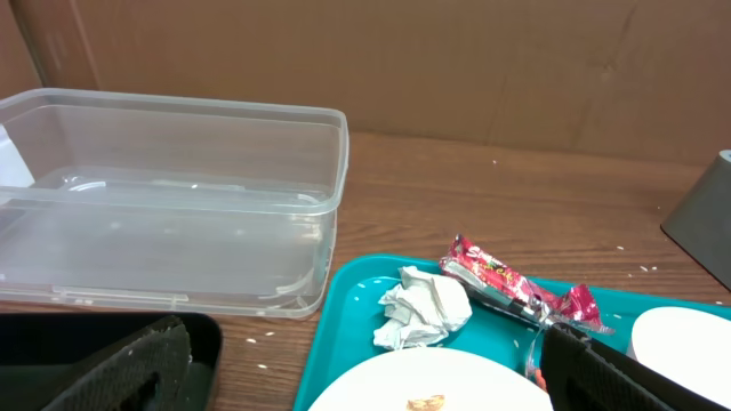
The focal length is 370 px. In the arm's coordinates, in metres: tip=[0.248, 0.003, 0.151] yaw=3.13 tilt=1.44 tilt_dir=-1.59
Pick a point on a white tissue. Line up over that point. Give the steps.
White tissue: at (427, 301)
Where the gripper would land: below the picture
Gap right in the picture ≈ 0.059 m
Gap up in the picture ≈ 0.131 m
Picture right, in the arm's axes = (cos(yaw), sin(yaw)) = (cos(3.13), sin(3.13)) = (-1.000, 0.012)
Picture up, in the arm's axes = (-sin(yaw), cos(yaw)) = (-0.012, -1.000)
Move = gap right × picture right + gap up × picture up = 0.059 × (-1.000, 0.012) + 0.131 × (-0.012, -1.000) = (-0.061, -0.130) m
New position = tip + move = (0.248, 0.003) + (-0.061, -0.130) = (0.187, -0.127) m
Length of the move = √((-0.061)² + (-0.130)²) = 0.144 m
Lined up before the move (within 0.02 m)? 0.144 ≥ 0.02, so no
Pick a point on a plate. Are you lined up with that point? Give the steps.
Plate: at (404, 376)
Where the gripper would land: below the picture
Gap right in the picture ≈ 0.041 m
Gap up in the picture ≈ 0.081 m
Picture right, in the arm's axes = (cos(yaw), sin(yaw)) = (cos(3.13), sin(3.13)) = (-1.000, 0.012)
Picture up, in the arm's axes = (-sin(yaw), cos(yaw)) = (-0.012, -1.000)
Move = gap right × picture right + gap up × picture up = 0.041 × (-1.000, 0.012) + 0.081 × (-0.012, -1.000) = (-0.042, -0.081) m
New position = tip + move = (0.248, 0.003) + (-0.042, -0.081) = (0.206, -0.078) m
Length of the move = √((-0.042)² + (-0.081)²) = 0.091 m
Lined up (within 0.02 m)? 0.091 ≥ 0.02, so no
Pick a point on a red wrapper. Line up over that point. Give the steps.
Red wrapper: at (575, 306)
Where the gripper would land: below the picture
Gap right in the picture ≈ 0.166 m
Gap up in the picture ≈ 0.124 m
Picture right, in the arm's axes = (cos(yaw), sin(yaw)) = (cos(3.13), sin(3.13)) = (-1.000, 0.012)
Picture up, in the arm's axes = (-sin(yaw), cos(yaw)) = (-0.012, -1.000)
Move = gap right × picture right + gap up × picture up = 0.166 × (-1.000, 0.012) + 0.124 × (-0.012, -1.000) = (-0.167, -0.122) m
New position = tip + move = (0.248, 0.003) + (-0.167, -0.122) = (0.081, -0.119) m
Length of the move = √((-0.167)² + (-0.122)²) = 0.207 m
Lined up before the move (within 0.02 m)? 0.207 ≥ 0.02, so no
